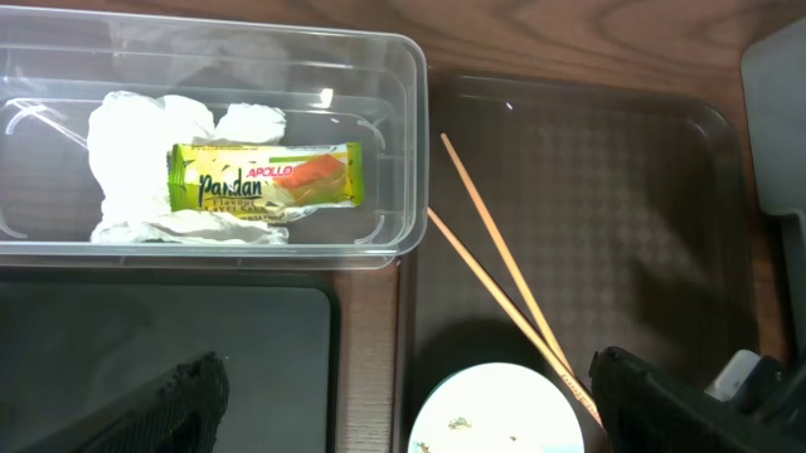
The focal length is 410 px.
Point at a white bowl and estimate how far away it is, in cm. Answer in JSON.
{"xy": [496, 410], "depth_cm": 30.4}
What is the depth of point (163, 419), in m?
0.072
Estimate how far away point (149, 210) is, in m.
0.271
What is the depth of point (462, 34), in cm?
36.5
